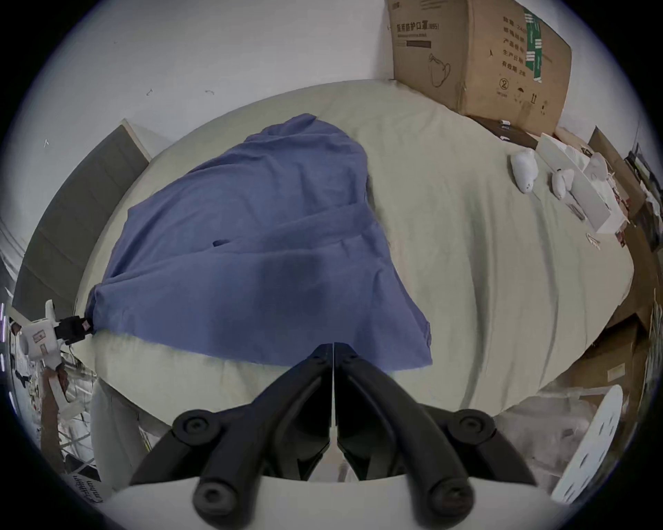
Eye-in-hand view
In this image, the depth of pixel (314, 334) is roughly 15.7 centimetres.
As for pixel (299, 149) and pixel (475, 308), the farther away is pixel (299, 149).
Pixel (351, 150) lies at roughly 27.6 centimetres from the camera.
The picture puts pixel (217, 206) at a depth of 27.2 centimetres.
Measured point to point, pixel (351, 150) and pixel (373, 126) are 12.5 centimetres apart.
